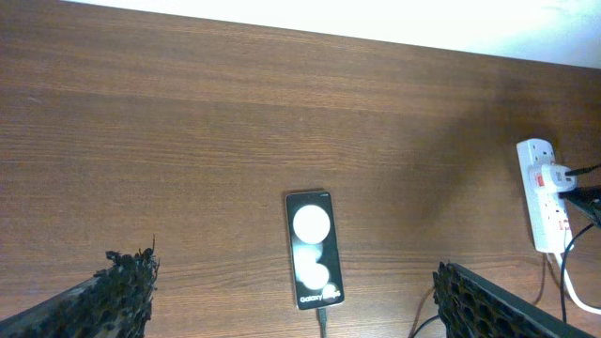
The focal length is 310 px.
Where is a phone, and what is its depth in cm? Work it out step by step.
Location: (310, 211)
Endpoints: (305, 192), (321, 306)
Apparent size = sqrt((321 - 305)^2 + (306 - 192)^2) = 115 px
True size ≈ 16.5 cm
Distance from the camera = focal length * true size / apparent size = 310 * 16.5 / 115 = 44.5 cm
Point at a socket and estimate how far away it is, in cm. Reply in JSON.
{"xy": [551, 233], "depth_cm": 53.2}
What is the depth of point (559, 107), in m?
0.644
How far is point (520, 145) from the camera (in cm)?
58.4
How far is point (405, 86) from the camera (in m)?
0.565
